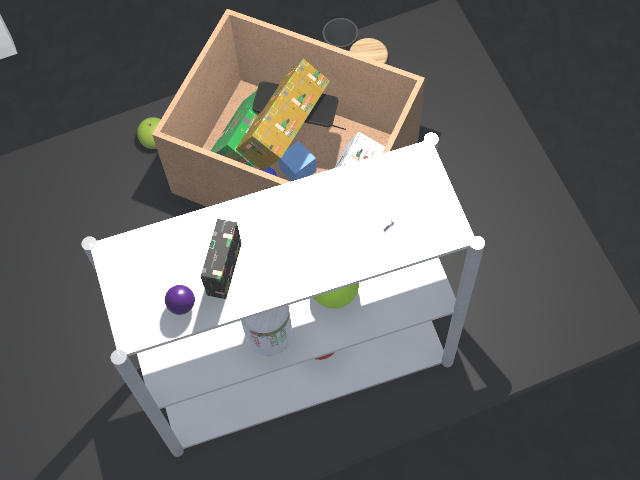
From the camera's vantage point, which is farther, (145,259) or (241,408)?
(241,408)

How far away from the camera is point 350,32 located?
2.093 metres

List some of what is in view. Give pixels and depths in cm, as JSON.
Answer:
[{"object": "box", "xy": [283, 115], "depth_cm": 184.6}]

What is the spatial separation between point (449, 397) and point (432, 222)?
516 millimetres

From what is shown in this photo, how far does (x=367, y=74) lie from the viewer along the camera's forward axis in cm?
192.0

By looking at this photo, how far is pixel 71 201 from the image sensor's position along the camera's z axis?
203.3cm

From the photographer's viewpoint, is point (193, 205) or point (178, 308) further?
point (193, 205)

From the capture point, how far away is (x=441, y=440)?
2.523 m

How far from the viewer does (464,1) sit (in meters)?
3.089

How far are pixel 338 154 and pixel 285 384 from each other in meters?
0.485

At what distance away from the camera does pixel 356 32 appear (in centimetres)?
206.1

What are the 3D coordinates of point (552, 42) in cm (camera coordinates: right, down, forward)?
(67.8, -57.6, 301.6)

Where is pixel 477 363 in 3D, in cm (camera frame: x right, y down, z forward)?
(28.4, 22.3, 186.5)

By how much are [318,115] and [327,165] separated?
0.545 ft

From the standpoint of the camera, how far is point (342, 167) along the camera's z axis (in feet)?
4.825

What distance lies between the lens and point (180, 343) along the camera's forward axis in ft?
5.337

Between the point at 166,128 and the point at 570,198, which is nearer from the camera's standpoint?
the point at 166,128

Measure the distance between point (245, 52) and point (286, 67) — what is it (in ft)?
0.292
